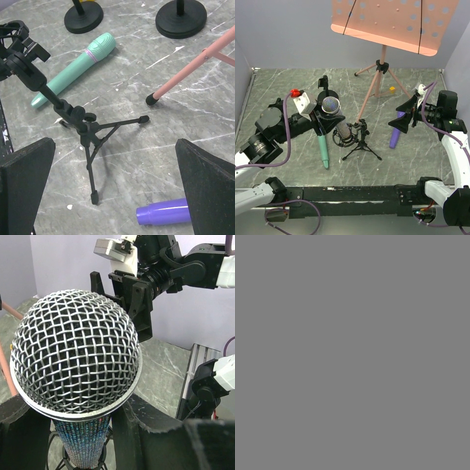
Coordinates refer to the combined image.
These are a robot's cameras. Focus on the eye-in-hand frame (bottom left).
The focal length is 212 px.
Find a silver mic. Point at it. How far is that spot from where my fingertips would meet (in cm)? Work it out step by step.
Where the fingertips would meet: pixel (83, 378), depth ~ 14.9 cm
Silver mic: pixel (75, 350), depth ~ 7.2 cm
Ahead = object depth - fingertip depth = 7.2 - 14.9 = -7.7 cm
Right of the fingertips ~ 0.0 cm
Down from the fingertips ~ -1.8 cm
Total distance = sqrt(ahead**2 + right**2 + down**2) = sqrt((-7.7)**2 + 0.0**2 + (-1.8)**2) = 7.9 cm
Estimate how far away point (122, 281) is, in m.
0.366
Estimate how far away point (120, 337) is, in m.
0.078
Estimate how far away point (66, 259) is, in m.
0.809
